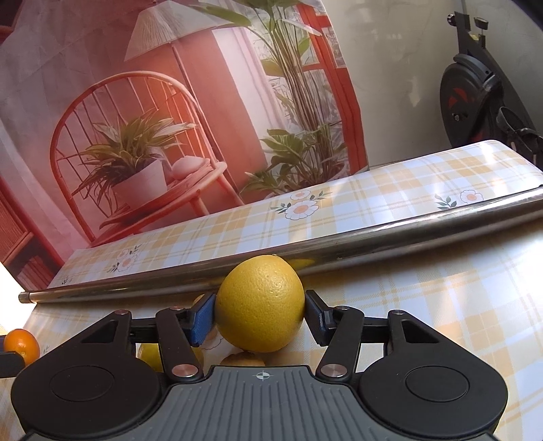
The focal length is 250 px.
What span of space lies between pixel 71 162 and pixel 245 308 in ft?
1.97

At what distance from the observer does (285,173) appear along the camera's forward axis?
73.0 cm

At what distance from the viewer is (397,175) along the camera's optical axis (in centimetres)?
25.9

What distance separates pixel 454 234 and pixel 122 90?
63.8 cm

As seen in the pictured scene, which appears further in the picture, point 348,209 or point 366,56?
point 366,56

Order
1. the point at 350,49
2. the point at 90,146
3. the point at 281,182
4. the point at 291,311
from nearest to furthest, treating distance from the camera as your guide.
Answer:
1. the point at 291,311
2. the point at 90,146
3. the point at 281,182
4. the point at 350,49

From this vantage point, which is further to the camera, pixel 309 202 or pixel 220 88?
pixel 220 88

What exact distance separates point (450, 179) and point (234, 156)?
21.16 inches

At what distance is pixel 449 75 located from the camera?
0.64m

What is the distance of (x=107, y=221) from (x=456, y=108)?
1.29 meters

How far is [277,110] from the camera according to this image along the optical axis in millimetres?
632

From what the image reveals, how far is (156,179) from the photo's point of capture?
57.2 centimetres

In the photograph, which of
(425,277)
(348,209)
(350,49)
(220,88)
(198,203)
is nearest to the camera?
(425,277)

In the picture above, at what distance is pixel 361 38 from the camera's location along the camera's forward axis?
783 mm

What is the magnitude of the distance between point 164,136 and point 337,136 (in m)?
0.52

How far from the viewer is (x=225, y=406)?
0.147 ft

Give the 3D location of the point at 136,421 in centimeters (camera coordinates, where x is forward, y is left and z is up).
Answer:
(3.6, 2.5, -3.7)

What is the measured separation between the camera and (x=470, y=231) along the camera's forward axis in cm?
14.0

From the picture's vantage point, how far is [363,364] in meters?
0.12

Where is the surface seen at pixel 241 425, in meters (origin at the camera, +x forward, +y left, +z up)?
(0.039, 0.004, -0.037)

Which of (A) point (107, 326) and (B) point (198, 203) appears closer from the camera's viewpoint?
(A) point (107, 326)

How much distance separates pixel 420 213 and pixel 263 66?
57.6 cm

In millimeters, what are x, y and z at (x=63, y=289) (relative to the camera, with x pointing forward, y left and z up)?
(307, 314, -82)
